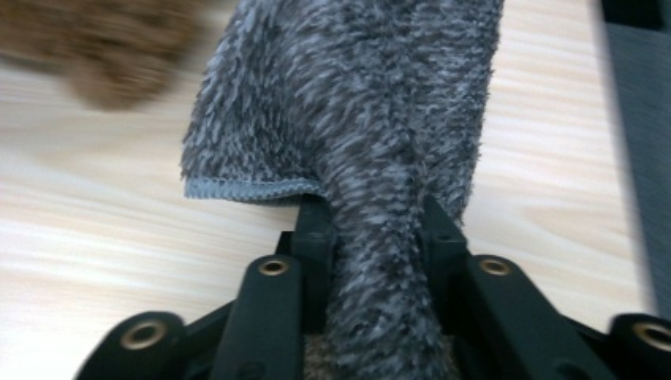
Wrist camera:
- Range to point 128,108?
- I'd say 178 millimetres.
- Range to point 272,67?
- I'd say 87 millimetres.
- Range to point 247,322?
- I'd say 57 millimetres.
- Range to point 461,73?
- I'd say 94 millimetres.
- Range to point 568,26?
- I'd say 223 millimetres.
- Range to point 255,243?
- I'd say 159 millimetres.
